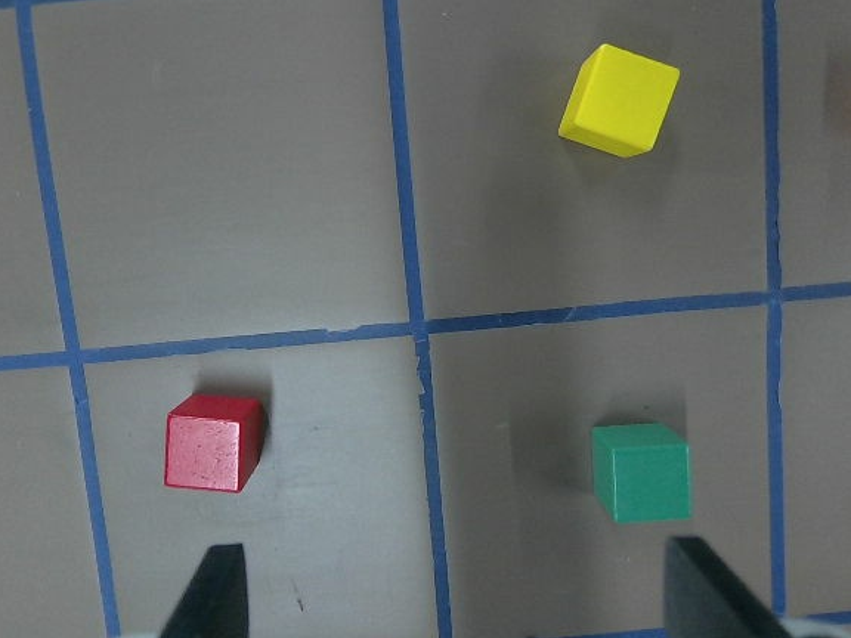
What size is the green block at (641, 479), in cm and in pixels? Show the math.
Actual span ≈ 6.3 cm
Opposite edges: (639, 424), (644, 520)
Span in the image = √((644 - 639)² + (520 - 424)²) = 96 px
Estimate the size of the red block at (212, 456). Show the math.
Actual span ≈ 6.4 cm
Opposite edges: (210, 490), (218, 395)
Span in the image = √((218 - 210)² + (490 - 395)²) = 95 px
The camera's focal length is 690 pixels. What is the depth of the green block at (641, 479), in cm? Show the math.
Distance from the camera = focal length · actual span / span in the image = 690 · 6.3 / 96 = 45.3 cm
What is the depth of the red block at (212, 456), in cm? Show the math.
Distance from the camera = focal length · actual span / span in the image = 690 · 6.4 / 95 = 46.5 cm
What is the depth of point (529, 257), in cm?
46.1
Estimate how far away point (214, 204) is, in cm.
45.8
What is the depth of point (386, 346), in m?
0.470
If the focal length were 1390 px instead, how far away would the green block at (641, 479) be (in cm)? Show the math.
Distance from the camera = focal length · actual span / span in the image = 1390 · 6.3 / 96 = 91.2 cm
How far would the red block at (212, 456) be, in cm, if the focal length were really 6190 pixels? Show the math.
Distance from the camera = focal length · actual span / span in the image = 6190 · 6.4 / 95 = 417.0 cm
